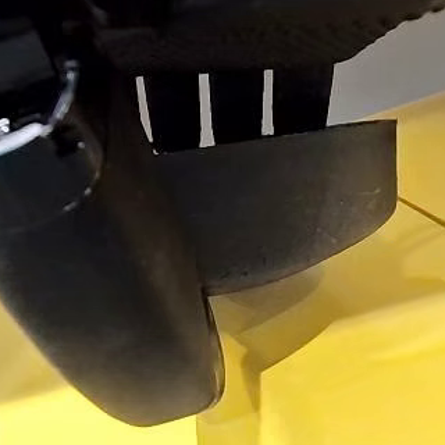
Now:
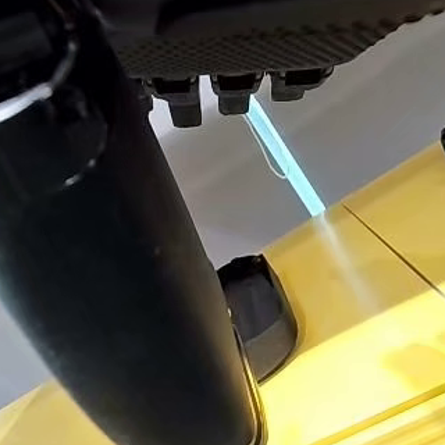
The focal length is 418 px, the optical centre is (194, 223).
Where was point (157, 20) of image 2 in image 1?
on the gripper
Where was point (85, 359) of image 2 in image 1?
on the gripper
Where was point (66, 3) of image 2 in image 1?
on the gripper
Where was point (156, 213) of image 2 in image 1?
on the gripper
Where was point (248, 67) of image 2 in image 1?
on the gripper
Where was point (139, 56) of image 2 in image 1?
on the gripper
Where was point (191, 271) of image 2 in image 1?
on the gripper
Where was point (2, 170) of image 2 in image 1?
on the gripper
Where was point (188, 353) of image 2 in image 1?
on the gripper
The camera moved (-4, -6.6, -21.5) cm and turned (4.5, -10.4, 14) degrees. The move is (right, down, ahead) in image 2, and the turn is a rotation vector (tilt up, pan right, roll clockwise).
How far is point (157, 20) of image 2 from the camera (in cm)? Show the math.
Same point in image 1: it moves with the camera, so can't triangulate
Estimated depth ~ 5.6 cm
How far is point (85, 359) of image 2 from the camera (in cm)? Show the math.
Same point in image 1: it moves with the camera, so can't triangulate
Estimated depth ~ 7.0 cm
